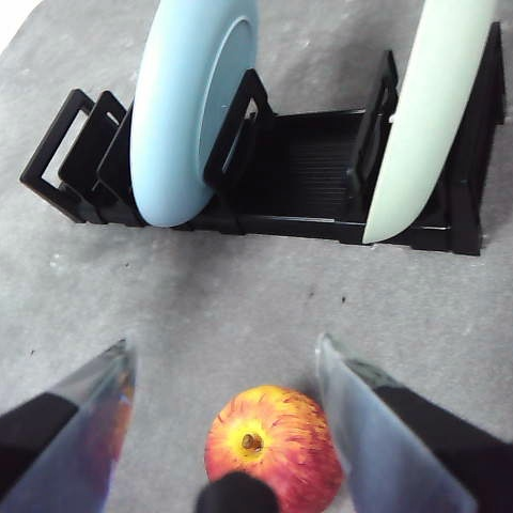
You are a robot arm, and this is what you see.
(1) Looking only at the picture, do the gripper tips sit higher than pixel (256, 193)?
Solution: no
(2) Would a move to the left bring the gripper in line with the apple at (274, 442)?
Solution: no
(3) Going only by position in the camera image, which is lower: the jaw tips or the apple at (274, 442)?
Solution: the apple at (274, 442)
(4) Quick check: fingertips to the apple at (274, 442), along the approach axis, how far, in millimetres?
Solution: 79 millimetres
